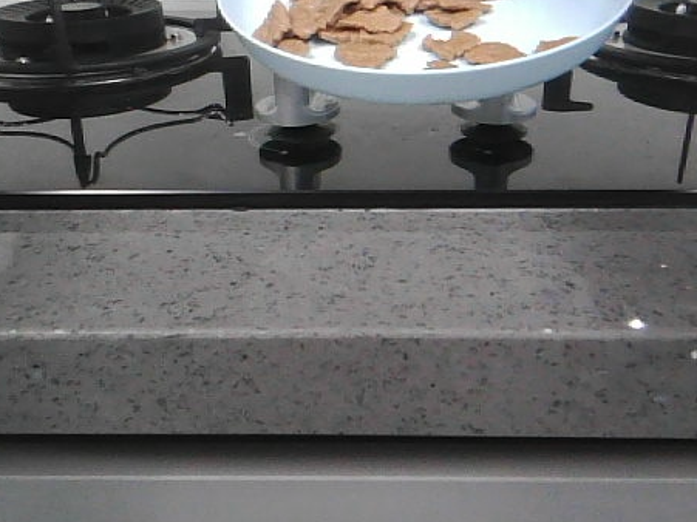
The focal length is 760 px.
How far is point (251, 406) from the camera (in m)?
0.245
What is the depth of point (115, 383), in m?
0.242
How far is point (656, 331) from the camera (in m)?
0.232
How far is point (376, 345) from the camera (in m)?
0.234
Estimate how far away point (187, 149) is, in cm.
85.1
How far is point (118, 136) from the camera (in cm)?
84.9
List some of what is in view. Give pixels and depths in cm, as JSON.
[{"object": "black burner under pan", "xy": [129, 22], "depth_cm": 49.3}]
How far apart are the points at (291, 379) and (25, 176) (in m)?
0.743
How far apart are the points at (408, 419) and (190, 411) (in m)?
0.070
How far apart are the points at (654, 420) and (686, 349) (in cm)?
2.8
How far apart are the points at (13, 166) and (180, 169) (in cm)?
19.4
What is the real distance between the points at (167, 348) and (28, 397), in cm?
5.1
